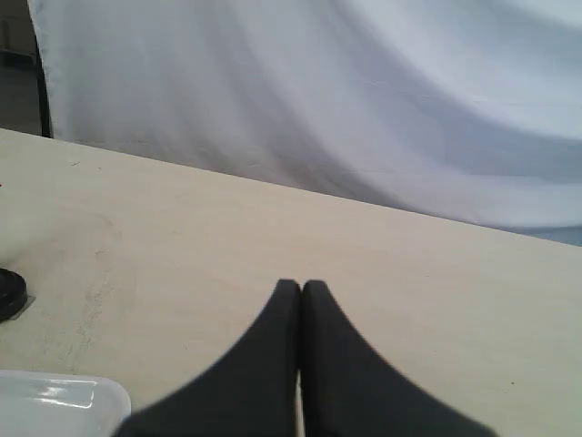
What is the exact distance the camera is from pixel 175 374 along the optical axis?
14.00 inches

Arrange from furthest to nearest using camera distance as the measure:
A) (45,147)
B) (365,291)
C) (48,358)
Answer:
(45,147) → (365,291) → (48,358)

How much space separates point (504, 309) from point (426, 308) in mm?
94

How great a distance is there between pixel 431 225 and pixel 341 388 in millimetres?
623

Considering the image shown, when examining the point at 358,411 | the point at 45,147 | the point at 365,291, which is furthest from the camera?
the point at 45,147

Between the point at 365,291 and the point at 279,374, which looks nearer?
the point at 279,374

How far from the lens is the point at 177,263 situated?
0.48 metres

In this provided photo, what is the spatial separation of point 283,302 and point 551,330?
0.49 meters

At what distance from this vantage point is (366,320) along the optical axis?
1.471 ft

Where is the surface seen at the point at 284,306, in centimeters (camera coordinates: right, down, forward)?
(-0.1, 2.4, 10.0)

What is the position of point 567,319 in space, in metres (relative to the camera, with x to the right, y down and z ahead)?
(0.312, 0.133, 0.508)

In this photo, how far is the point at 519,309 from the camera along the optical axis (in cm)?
50.9

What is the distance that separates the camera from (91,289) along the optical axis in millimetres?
426

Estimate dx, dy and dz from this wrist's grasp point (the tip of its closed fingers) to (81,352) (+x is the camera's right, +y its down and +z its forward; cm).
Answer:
(-16.7, 8.7, 24.0)

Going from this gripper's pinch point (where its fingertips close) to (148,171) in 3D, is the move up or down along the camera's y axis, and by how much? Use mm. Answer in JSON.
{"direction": "up", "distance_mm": 76}

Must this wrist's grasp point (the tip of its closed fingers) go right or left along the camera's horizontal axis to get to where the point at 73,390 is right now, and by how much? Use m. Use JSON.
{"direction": "left", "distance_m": 0.156}

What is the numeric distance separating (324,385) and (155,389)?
313mm

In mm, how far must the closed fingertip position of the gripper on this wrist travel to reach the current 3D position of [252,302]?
334

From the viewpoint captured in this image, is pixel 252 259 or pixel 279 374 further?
pixel 252 259

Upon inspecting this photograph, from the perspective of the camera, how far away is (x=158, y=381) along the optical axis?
13.67 inches

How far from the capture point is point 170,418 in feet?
0.18

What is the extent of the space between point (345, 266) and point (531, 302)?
21.8cm

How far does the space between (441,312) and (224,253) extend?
0.805ft

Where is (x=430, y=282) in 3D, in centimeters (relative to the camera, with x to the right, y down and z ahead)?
(16.5, 9.6, 52.7)

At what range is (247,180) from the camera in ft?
2.27

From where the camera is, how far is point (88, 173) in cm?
62.9

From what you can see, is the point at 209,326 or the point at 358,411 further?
the point at 209,326
